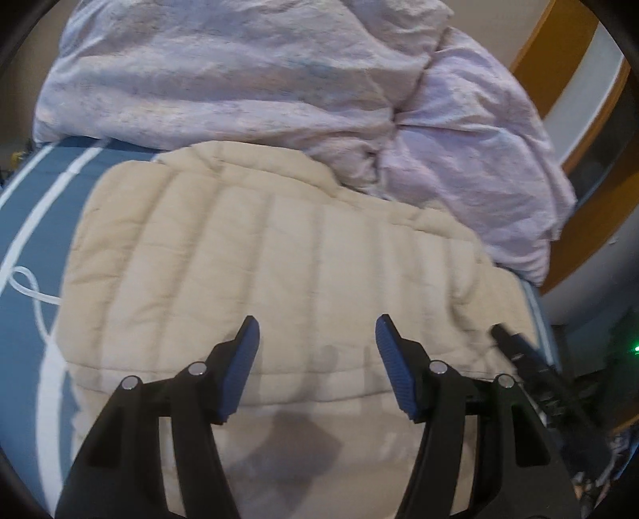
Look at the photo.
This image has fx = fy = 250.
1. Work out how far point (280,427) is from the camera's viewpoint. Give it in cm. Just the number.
12.0
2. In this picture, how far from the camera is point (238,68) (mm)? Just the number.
206
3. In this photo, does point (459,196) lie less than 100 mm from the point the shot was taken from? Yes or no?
No.
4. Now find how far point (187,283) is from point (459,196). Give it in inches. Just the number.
14.5
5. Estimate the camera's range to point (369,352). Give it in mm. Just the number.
172
